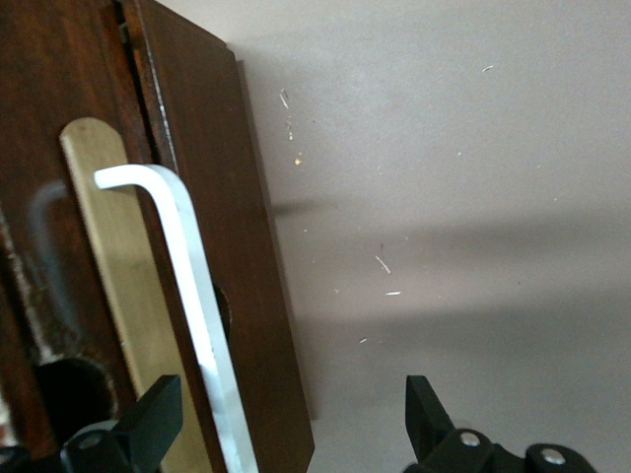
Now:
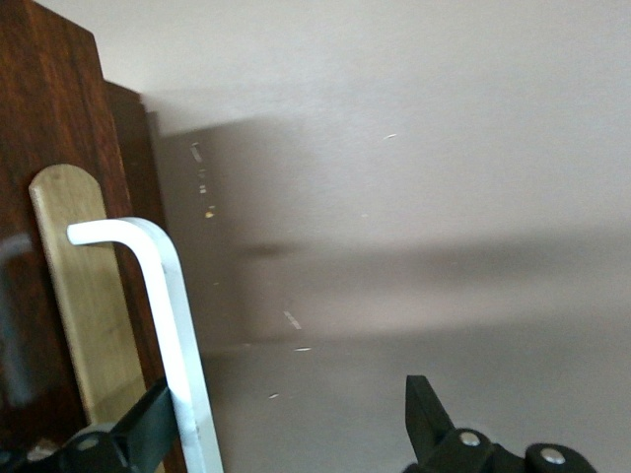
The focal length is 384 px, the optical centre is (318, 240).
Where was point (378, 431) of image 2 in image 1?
[469, 374]
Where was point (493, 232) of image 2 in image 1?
[602, 164]
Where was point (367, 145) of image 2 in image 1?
[463, 79]
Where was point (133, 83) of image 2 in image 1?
[221, 31]
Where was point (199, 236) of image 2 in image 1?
[288, 184]
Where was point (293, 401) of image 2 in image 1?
[382, 345]
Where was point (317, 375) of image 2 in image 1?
[408, 319]
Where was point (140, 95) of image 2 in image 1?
[227, 43]
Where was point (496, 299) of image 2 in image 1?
[603, 235]
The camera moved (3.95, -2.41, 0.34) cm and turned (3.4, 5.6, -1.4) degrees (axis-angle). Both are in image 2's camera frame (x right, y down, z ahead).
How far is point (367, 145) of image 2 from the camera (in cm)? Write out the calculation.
Match in image 1: (463, 79)
Lens distortion: small
With the camera's turn undone = (463, 79) rotated by (-3.4, -5.6, 1.4) degrees = (422, 113)
Parallax in x = 422 - 367 = 55 px
Pixels from centre = 422 - 318 = 104 px
Depth = (focal length * move right - pixels from centre * move ahead) / parallax = (384 * 3.95 - 104 * 0.34) / 55 = (1516.8 - 35.36) / 55 = 1481.44 / 55 = 26.9 cm
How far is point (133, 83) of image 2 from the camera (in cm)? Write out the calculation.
Match in image 1: (221, 31)
Lens distortion: small
With the camera's turn undone = (221, 31) rotated by (-3.4, -5.6, 1.4) degrees = (189, 51)
Parallax in x = 189 - 133 = 56 px
Pixels from centre = 189 - 318 = -129 px
Depth = (focal length * move right - pixels from centre * move ahead) / parallax = (384 * 3.95 - (-129) * 0.34) / 56 = (1516.8 - (-43.86)) / 56 = 1560.66 / 56 = 27.9 cm
